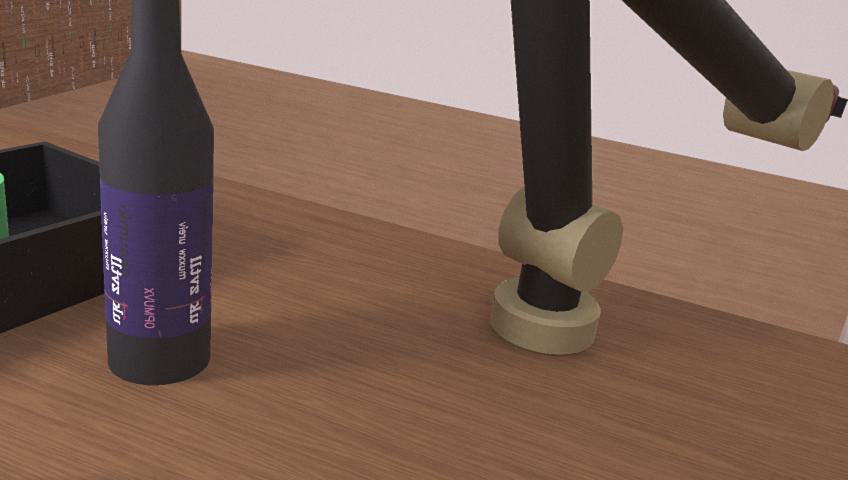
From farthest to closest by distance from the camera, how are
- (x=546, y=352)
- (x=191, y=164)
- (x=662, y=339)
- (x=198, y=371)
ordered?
(x=662, y=339) → (x=546, y=352) → (x=198, y=371) → (x=191, y=164)

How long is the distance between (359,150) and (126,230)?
3560 mm

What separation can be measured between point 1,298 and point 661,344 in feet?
1.850

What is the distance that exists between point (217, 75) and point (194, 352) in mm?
4955

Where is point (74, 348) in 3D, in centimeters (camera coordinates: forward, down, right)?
(61.9, 8.4, -27.2)

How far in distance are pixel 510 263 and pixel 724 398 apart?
280mm

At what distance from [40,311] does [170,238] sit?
0.609 ft

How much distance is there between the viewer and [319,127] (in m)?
4.380

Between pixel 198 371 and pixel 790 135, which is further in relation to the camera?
pixel 790 135

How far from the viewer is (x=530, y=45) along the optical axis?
570 mm

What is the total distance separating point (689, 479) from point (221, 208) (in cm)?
59.0

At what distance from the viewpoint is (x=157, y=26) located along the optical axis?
0.509 m

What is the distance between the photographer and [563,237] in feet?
2.150

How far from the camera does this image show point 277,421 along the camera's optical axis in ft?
1.850

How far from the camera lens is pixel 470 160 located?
4136 millimetres

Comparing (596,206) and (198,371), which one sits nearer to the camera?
(198,371)

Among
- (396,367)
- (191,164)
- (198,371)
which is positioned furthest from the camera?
(396,367)

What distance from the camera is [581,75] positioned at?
0.585 metres

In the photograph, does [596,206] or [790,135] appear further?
[790,135]

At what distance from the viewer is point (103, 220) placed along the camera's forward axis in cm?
55.2

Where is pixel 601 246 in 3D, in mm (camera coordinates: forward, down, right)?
(675, 6, 151)

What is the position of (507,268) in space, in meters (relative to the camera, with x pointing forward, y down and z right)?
(0.857, 0.031, 0.090)

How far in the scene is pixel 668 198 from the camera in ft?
12.903
